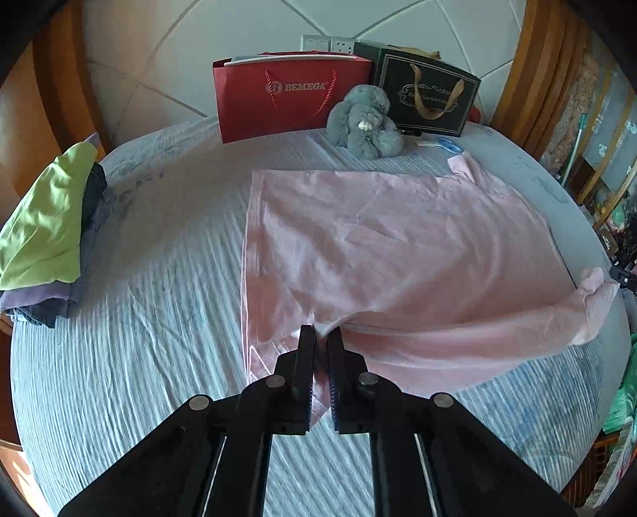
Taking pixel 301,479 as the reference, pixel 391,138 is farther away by 19.6 centimeters.
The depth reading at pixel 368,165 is 34.9 centimeters.
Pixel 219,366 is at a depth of 18.6 centimeters.
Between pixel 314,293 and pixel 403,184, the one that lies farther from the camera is pixel 403,184.
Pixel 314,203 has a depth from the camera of 29.2 centimeters.
